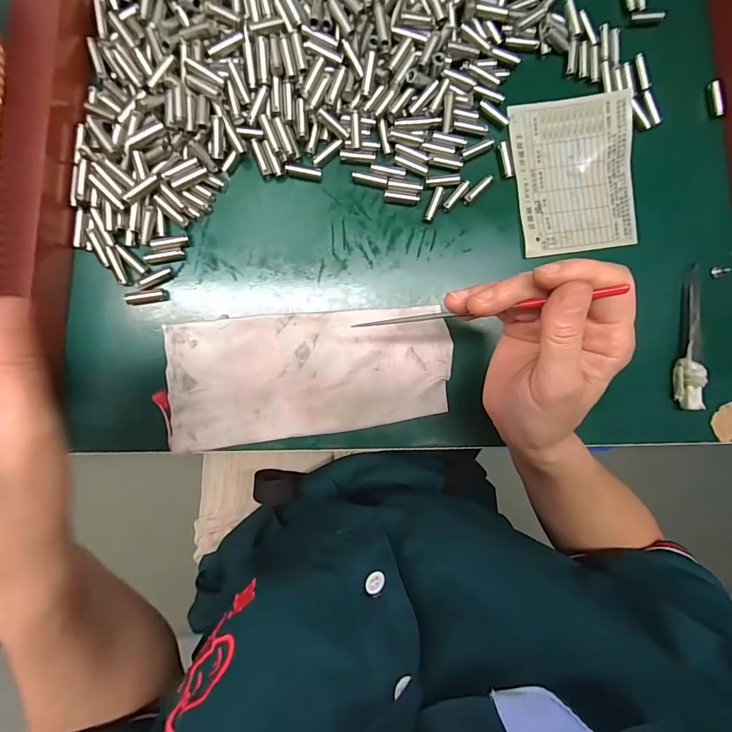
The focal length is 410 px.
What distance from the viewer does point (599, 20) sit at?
0.969 ft

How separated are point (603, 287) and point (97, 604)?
294 mm

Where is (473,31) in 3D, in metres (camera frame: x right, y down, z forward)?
(0.075, -0.232, 0.287)

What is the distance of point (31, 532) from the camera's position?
15.9 centimetres

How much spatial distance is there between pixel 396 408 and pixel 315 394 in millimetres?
59

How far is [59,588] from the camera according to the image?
18.0 cm

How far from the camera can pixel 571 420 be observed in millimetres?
218

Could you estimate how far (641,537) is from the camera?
31.4 cm

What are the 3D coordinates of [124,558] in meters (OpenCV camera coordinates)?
(-0.247, 0.197, 0.424)

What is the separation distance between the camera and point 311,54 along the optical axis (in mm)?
271

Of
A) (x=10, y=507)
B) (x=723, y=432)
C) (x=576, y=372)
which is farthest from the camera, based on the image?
(x=723, y=432)

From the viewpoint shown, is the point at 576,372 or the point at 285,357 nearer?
the point at 576,372

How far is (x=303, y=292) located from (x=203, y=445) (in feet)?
0.42

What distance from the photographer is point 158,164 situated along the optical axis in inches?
10.60

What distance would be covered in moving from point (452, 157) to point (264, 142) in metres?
0.13

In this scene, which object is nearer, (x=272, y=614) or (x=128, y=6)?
(x=272, y=614)

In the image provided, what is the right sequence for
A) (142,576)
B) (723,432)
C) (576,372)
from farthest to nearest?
1. (142,576)
2. (723,432)
3. (576,372)

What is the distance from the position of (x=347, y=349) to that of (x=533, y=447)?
0.452 ft

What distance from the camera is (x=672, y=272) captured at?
1.065 feet

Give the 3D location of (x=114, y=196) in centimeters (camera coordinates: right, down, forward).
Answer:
(-15.8, -10.7, 26.0)

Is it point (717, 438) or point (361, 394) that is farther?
point (717, 438)

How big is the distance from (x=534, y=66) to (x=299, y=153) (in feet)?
0.60

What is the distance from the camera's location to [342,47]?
0.886 feet
